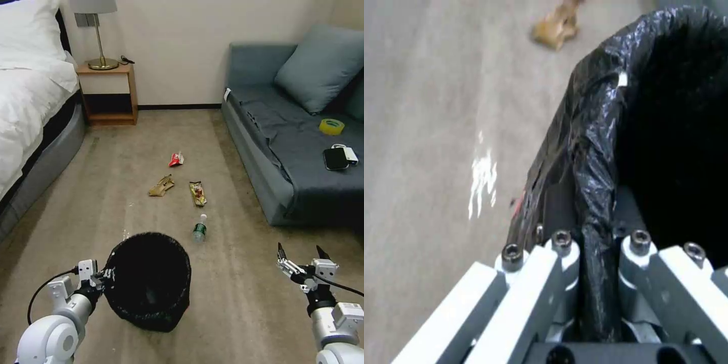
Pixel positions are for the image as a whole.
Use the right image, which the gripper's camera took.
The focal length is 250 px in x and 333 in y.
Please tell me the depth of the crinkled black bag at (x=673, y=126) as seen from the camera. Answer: 0.190 m
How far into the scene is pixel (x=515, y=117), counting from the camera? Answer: 0.560 m
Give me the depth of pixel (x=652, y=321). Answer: 0.079 m
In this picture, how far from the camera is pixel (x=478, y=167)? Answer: 0.483 m
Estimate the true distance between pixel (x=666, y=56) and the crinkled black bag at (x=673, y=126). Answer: 0.058 m
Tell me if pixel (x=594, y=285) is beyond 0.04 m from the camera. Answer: Yes
